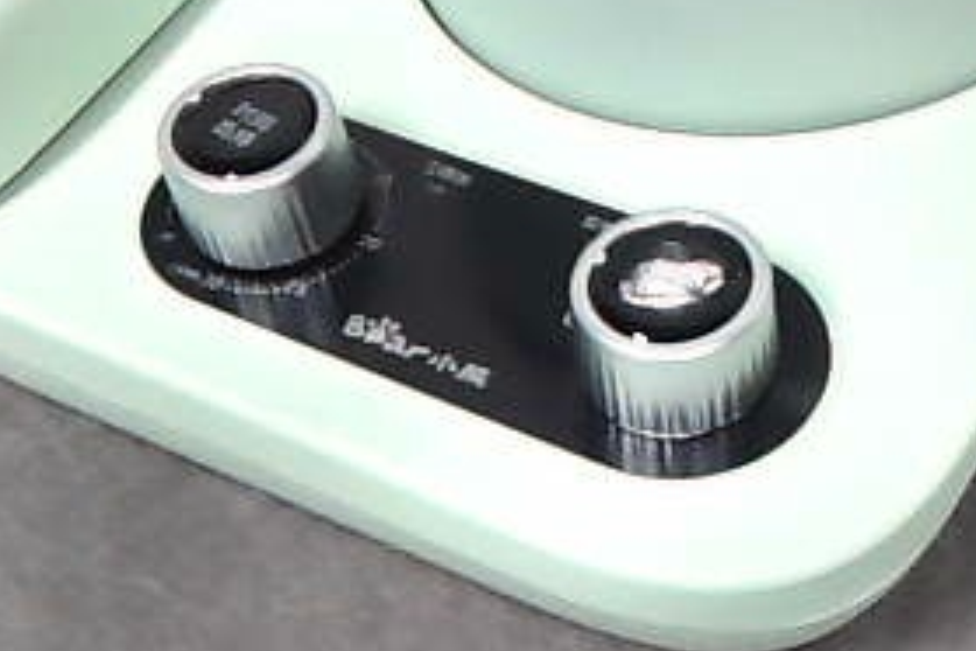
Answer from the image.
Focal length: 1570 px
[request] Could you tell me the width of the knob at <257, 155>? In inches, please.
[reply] ~1.3 inches
